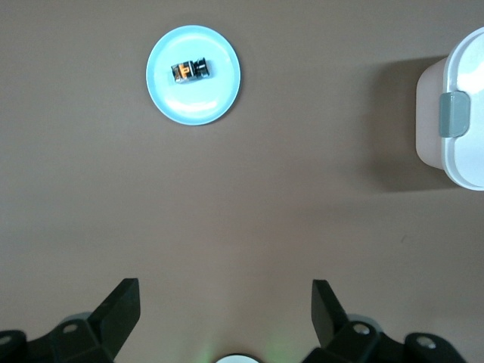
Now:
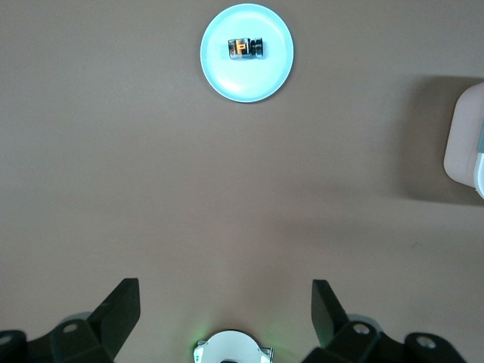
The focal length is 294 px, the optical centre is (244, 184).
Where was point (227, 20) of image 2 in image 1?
[167, 46]
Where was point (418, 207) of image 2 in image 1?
[400, 198]
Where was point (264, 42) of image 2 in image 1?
[208, 61]
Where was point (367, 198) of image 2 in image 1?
[345, 198]
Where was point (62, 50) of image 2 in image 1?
[13, 105]
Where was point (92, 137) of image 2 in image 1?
[59, 185]
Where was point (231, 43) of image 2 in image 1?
[174, 69]
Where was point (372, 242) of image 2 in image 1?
[359, 242]
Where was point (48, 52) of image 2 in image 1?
out of view
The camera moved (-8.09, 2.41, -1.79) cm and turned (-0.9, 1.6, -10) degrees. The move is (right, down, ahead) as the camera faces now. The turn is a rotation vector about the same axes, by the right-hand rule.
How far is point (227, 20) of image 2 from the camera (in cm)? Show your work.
Match in image 1: (167, 46)
Lens distortion: small
With the camera's turn undone = (167, 46) rotated by (0.9, -1.6, 10) degrees = (184, 27)
Shift in x = 184 - 227 = -43 px
Pixels from centre = 184 - 244 = -60 px
Depth = (focal length * move right - pixels from centre * move ahead) / shift = (294 * (-8.09) - (-60) * (-1.79)) / (-43) = (-2378.46 - 107.4) / (-43) = -2485.86 / (-43) = 57.8 cm
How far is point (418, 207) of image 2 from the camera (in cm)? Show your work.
Match in image 1: (400, 198)
Lens distortion: small
With the camera's turn undone = (400, 198) rotated by (0.9, -1.6, 10) degrees = (385, 219)
Shift in x = 385 - 418 = -33 px
Pixels from centre = 385 - 244 = 141 px
Depth = (focal length * move right - pixels from centre * move ahead) / shift = (294 * (-8.09) - 141 * (-1.79)) / (-33) = (-2378.46 - (-252.39)) / (-33) = -2126.07 / (-33) = 64.4 cm
